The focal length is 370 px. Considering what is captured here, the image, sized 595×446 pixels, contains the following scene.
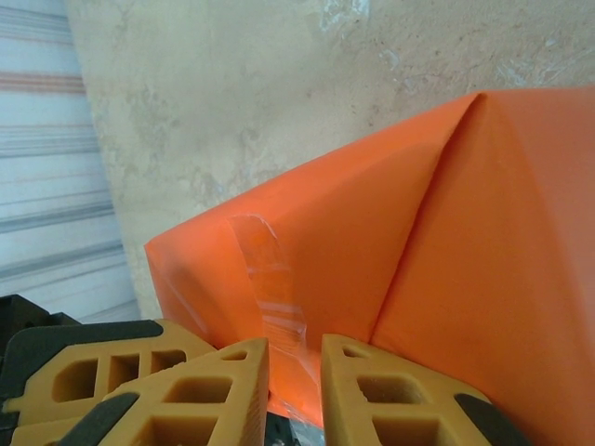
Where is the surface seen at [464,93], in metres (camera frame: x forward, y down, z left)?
(0.198, -0.069, -0.092)

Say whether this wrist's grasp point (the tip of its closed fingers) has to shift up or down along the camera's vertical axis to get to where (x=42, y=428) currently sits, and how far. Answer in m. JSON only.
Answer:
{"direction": "down", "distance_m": 0.017}

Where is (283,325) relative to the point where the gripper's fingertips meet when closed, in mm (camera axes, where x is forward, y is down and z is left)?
(6, -5, 4)

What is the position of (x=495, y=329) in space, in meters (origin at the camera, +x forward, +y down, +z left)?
(0.060, 0.018, -0.033)

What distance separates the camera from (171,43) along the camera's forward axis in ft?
1.290

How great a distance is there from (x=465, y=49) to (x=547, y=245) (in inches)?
6.99

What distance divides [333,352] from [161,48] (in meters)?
0.430

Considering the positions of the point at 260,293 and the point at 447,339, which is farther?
the point at 260,293

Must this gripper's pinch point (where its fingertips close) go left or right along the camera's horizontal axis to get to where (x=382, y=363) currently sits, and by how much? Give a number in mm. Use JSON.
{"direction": "right", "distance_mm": 17}

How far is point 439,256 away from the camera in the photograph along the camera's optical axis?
0.216 feet

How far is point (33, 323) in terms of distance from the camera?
0.445ft

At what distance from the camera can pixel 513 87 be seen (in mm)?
181

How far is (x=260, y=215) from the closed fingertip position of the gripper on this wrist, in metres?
0.037

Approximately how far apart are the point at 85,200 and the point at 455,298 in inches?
27.56

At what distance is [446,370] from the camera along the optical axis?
0.070 meters

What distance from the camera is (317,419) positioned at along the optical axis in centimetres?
10.2

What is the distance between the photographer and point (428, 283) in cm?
6.9

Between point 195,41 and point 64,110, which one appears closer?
point 195,41

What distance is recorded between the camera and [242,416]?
5.9 centimetres

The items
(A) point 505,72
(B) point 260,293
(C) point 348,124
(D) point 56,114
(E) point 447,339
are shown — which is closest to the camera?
(E) point 447,339

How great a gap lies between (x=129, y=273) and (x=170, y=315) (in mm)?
595

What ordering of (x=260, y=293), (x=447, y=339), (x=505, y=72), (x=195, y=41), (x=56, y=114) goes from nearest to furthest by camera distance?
(x=447, y=339) → (x=260, y=293) → (x=505, y=72) → (x=195, y=41) → (x=56, y=114)

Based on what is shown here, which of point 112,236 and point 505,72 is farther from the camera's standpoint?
point 112,236

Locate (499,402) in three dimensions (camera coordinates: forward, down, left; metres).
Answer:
(0.066, 0.033, -0.037)

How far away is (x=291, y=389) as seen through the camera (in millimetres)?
105

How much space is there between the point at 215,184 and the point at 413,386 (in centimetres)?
34.3
